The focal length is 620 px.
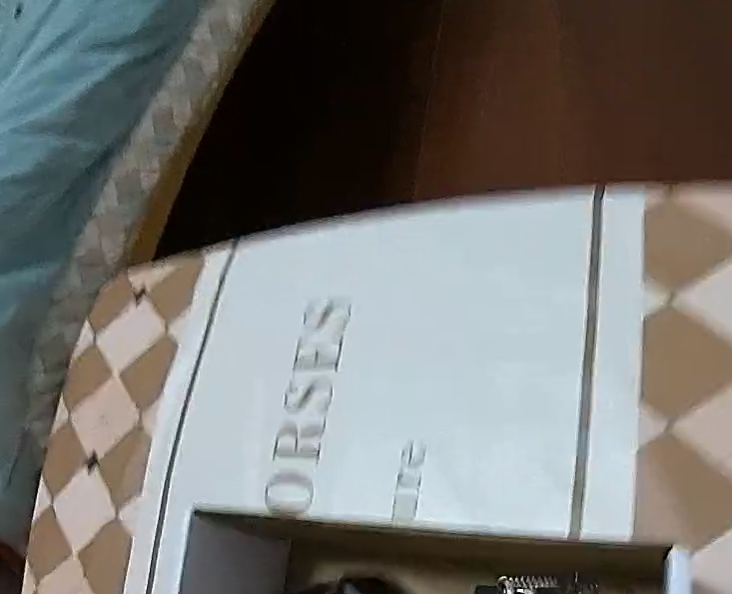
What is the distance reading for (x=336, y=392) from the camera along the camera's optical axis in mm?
305

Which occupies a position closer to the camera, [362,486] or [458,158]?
[362,486]

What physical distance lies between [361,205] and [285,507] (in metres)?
0.813

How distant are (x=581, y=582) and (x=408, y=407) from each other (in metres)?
0.113

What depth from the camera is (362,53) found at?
132.6cm

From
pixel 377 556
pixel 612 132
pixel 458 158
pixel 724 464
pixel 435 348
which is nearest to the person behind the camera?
pixel 724 464

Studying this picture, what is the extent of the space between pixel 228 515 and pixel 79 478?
0.700 ft

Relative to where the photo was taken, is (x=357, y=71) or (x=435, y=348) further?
(x=357, y=71)

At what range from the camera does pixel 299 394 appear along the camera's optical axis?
0.315 m

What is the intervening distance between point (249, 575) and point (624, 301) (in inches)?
7.99

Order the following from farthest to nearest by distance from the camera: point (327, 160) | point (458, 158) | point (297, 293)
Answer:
point (327, 160) > point (458, 158) > point (297, 293)

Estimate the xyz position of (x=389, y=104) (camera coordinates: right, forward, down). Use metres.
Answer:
(0.031, 1.174, -0.380)

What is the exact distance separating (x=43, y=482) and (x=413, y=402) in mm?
297

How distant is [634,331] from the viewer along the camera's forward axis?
24.8cm

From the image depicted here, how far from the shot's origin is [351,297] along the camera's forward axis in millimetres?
331

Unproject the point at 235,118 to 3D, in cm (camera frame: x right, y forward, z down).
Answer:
(-32.2, 141.1, -43.1)

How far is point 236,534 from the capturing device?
238mm

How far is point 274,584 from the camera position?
25.2 centimetres

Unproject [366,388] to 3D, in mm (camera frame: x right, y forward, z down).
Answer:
(0, 297, 44)

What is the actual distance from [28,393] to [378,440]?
34.4 cm

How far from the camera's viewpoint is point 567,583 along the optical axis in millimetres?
205

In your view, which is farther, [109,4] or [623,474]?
[109,4]

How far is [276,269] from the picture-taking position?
1.217ft
